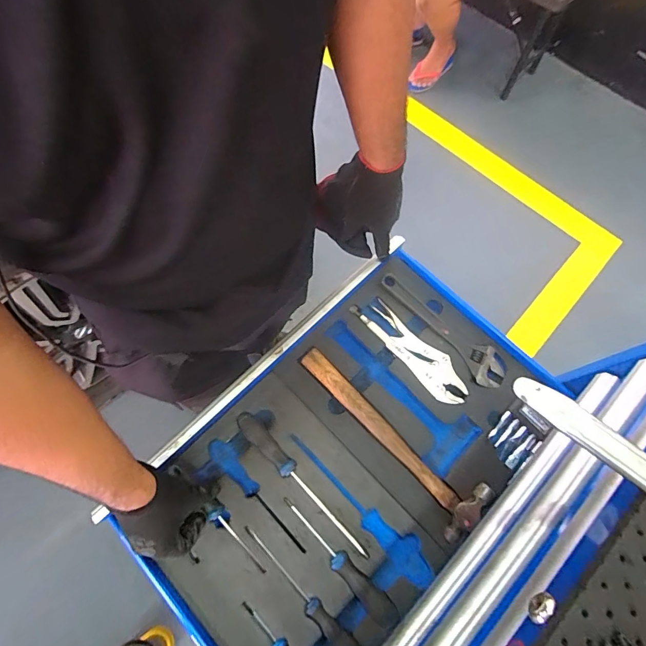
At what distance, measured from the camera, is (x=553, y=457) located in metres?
0.47

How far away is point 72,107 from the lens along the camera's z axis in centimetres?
17.8

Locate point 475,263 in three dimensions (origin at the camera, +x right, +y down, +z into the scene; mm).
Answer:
(590, -230, 1576)

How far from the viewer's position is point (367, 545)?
0.57 metres

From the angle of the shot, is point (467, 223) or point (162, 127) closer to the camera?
point (162, 127)

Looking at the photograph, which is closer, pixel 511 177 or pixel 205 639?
pixel 205 639

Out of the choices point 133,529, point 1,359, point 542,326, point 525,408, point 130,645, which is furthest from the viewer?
point 542,326

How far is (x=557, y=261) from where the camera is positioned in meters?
1.47

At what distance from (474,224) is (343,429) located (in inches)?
49.28

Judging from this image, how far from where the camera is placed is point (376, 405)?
24.52 inches

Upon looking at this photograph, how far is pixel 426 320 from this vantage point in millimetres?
670

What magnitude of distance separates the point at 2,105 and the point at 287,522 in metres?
0.55

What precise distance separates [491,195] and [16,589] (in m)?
2.03

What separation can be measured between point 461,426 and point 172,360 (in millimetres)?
437

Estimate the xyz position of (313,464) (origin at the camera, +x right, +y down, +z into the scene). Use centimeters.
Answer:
(-1.4, 20.3, 59.4)

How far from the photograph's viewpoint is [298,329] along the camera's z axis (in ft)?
2.05

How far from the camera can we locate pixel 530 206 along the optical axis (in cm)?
149.4

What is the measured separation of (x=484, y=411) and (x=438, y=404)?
7.0cm

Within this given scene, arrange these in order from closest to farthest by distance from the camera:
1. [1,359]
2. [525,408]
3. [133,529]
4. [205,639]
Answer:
[1,359] → [133,529] → [205,639] → [525,408]

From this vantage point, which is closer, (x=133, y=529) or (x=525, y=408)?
(x=133, y=529)

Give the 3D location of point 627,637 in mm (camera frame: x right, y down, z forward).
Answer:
(197, 202, 268)

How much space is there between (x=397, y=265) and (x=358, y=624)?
51.5cm

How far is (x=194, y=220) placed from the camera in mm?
303
